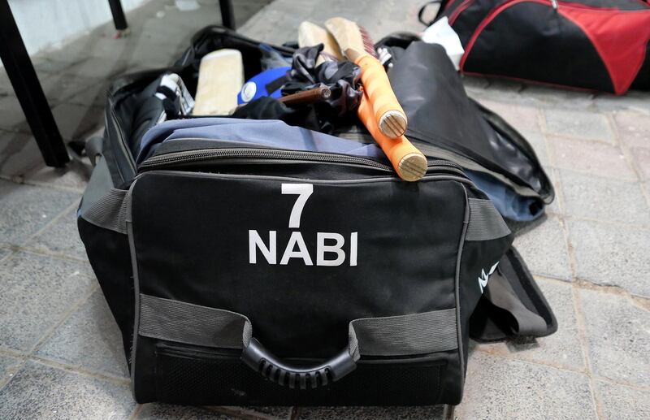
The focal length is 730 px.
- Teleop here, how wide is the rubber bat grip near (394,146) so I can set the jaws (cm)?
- That'd be about 3.0 centimetres.
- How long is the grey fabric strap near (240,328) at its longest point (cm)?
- I'd put the grey fabric strap near (240,328) at 38.9 centimetres.
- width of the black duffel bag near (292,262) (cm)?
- 33.9 centimetres
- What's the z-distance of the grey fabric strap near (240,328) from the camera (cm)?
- Close to 89.7 centimetres.
